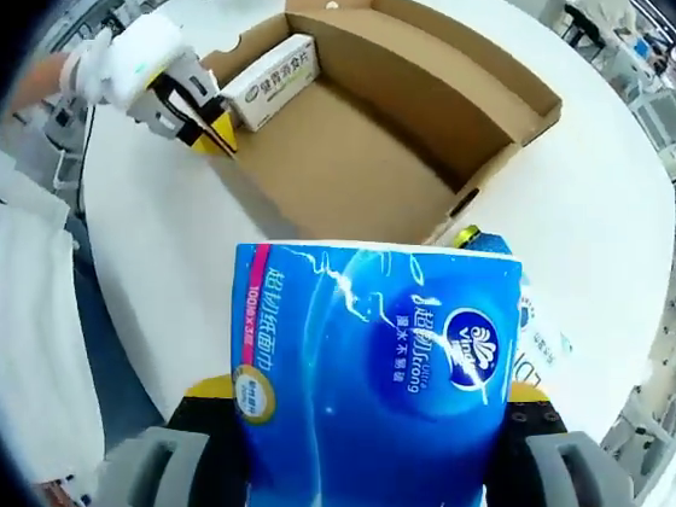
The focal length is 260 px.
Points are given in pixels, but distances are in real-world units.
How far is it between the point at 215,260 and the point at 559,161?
1.468ft

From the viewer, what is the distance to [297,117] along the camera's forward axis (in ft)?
0.862

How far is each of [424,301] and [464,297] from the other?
0.036 ft

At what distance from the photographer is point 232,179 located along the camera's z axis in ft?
0.841

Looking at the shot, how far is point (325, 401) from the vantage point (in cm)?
6.0

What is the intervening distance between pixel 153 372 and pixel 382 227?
0.309 meters

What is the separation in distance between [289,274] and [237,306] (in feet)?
0.063

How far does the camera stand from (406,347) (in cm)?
6.0

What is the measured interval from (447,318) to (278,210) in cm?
21.1

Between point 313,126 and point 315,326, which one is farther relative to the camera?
point 313,126

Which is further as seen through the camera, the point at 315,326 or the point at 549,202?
the point at 549,202

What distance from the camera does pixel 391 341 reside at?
6.0 centimetres

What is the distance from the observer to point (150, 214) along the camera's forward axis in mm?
264

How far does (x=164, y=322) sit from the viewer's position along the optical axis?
0.231 m

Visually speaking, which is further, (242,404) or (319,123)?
(319,123)

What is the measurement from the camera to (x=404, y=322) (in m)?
0.061

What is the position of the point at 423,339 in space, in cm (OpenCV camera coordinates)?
(2.1, 2.2, 5.9)

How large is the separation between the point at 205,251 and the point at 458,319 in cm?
25.2

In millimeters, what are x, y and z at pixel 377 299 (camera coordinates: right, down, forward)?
(10, 12, 63)

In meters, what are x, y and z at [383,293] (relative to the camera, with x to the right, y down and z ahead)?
(0.011, 0.010, 0.063)

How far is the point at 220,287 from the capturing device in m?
0.234
